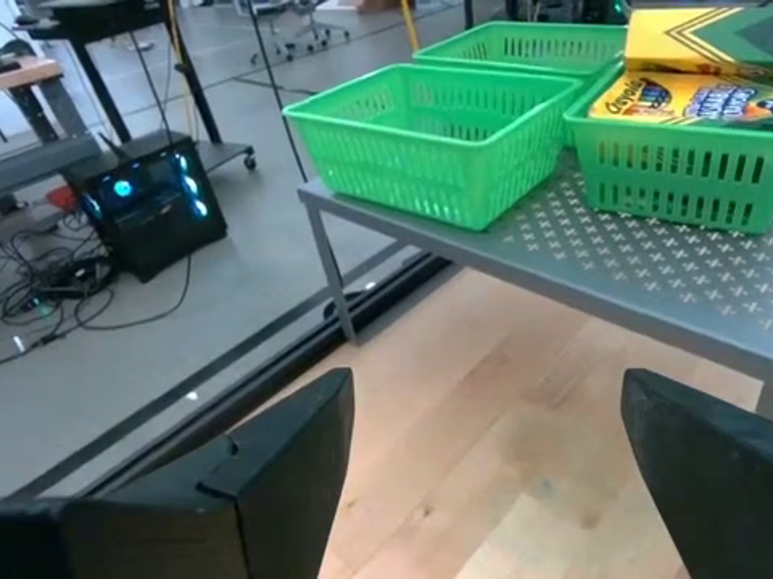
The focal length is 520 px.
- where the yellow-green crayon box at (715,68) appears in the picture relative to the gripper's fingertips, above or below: above
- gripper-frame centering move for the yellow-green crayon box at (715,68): right 13.7 cm, then up 7.5 cm
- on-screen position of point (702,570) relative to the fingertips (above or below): below
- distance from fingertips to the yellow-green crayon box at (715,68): 26.1 cm
